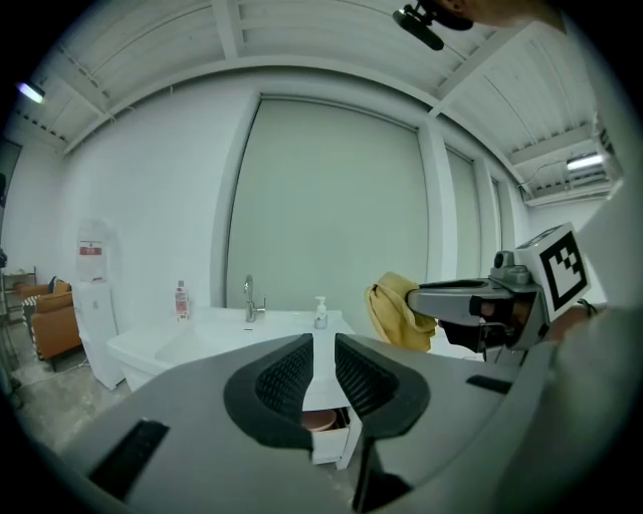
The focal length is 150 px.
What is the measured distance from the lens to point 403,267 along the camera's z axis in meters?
1.105

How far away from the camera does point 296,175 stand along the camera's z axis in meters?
0.975

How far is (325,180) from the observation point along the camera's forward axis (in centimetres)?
100.9

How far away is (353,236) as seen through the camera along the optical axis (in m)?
1.036

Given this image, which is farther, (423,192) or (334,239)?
(423,192)

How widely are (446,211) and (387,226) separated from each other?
0.564 metres

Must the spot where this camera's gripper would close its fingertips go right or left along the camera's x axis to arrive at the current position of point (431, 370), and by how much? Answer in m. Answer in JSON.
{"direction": "right", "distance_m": 0.039}

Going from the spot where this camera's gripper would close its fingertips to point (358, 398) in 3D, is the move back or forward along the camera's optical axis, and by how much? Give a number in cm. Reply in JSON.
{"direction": "back", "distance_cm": 3.6}

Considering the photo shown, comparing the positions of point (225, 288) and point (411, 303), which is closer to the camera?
point (411, 303)

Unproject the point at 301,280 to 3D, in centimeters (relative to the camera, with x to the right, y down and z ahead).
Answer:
(-14.5, 14.2, 97.2)

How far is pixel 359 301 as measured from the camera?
1.036m

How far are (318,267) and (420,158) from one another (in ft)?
4.712

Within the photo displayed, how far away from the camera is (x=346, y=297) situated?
1020mm

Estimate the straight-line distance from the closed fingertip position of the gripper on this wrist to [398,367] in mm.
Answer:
59

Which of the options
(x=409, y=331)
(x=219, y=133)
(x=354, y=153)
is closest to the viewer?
(x=409, y=331)

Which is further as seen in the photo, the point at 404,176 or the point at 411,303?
the point at 404,176

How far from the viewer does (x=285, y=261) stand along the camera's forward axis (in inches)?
37.65

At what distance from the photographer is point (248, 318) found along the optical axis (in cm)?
71.5

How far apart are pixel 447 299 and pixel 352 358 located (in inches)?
4.80

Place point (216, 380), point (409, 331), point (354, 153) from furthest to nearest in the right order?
point (354, 153) > point (409, 331) > point (216, 380)

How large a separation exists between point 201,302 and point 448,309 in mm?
1049

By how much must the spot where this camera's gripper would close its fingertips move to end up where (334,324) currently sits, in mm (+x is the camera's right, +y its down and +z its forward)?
(45, 303, 670)

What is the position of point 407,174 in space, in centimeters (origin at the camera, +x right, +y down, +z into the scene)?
(72.8, -74.4, 113.6)

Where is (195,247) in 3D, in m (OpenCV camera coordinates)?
(-0.738, -0.065, 0.718)

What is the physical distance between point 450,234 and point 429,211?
0.889ft

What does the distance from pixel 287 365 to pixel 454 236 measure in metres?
1.505

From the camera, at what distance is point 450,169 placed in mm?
1244
